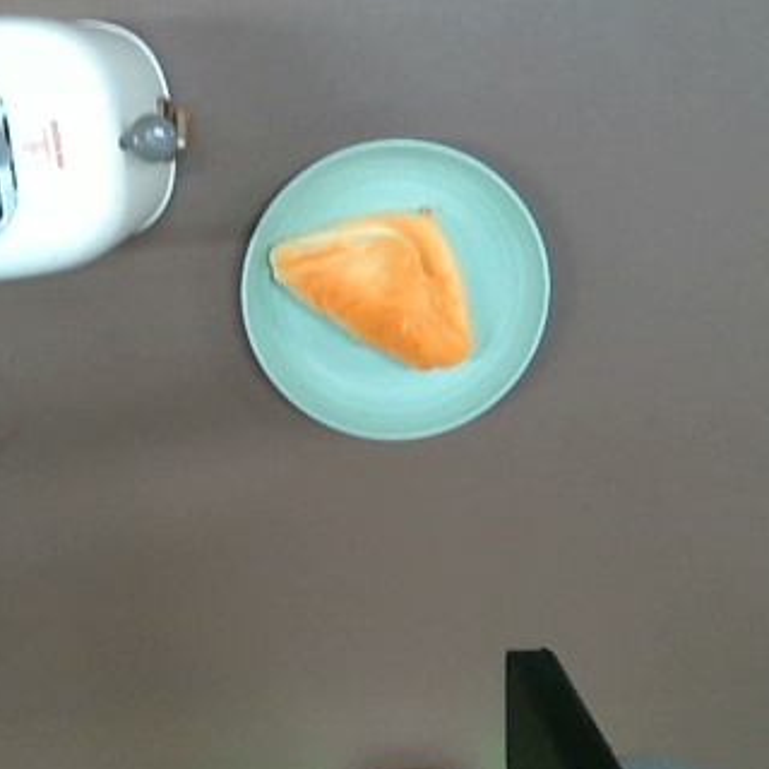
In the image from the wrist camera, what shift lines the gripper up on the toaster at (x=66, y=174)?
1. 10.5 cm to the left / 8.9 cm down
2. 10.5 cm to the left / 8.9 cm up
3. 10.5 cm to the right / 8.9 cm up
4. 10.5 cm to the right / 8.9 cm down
2.
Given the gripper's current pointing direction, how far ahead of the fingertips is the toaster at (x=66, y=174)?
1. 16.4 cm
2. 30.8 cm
2.
